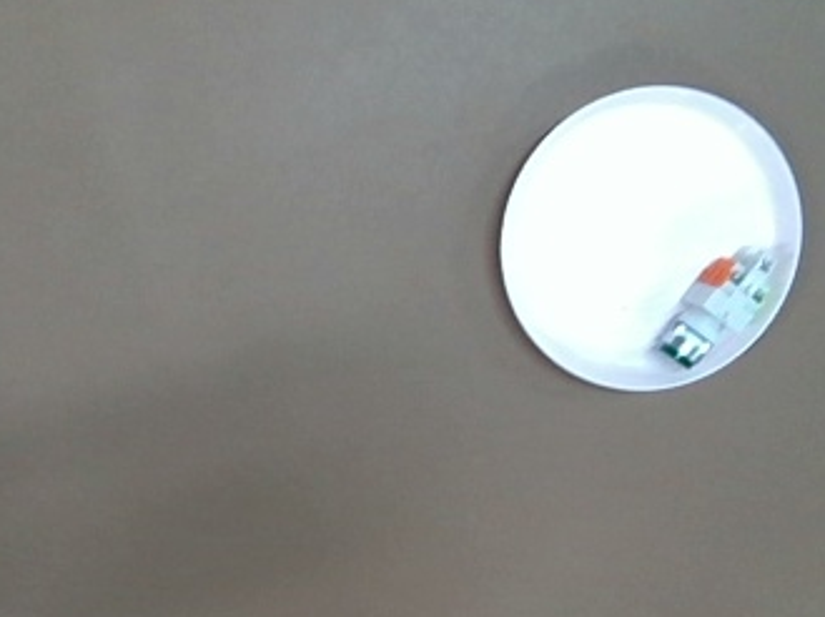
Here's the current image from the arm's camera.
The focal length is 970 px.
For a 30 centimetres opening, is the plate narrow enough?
Yes.
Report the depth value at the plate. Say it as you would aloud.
Sixty-one centimetres.
